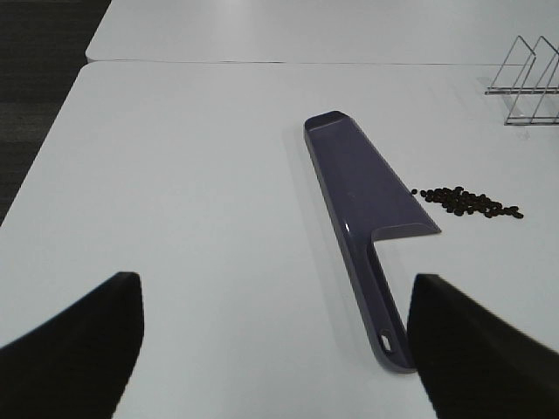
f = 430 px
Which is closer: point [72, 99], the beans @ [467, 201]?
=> The beans @ [467, 201]
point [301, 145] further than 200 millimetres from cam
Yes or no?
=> Yes
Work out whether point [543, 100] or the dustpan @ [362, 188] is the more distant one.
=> Point [543, 100]
